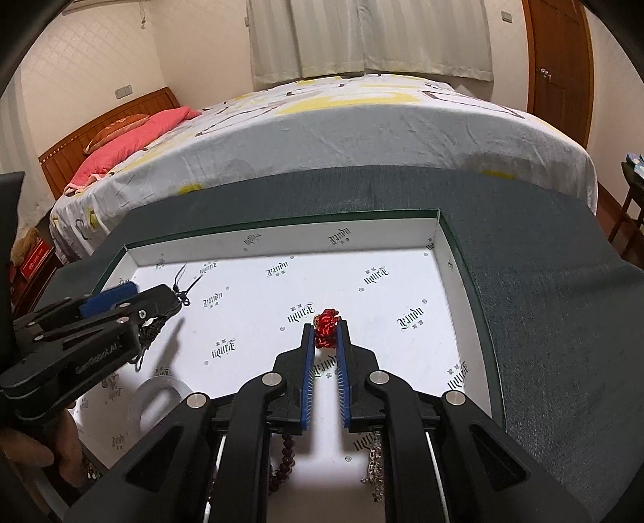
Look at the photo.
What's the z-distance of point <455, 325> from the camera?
Close to 5.2 inches.
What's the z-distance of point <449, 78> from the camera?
Close to 43.5 inches.
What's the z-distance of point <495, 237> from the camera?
Close to 7.5 inches.
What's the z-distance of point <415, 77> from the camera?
Close to 42.0 inches.
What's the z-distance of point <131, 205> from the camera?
Close to 19.2 inches.
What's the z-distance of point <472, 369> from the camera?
Close to 4.1 inches.
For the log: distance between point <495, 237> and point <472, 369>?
About 5.7 inches, straight-line.
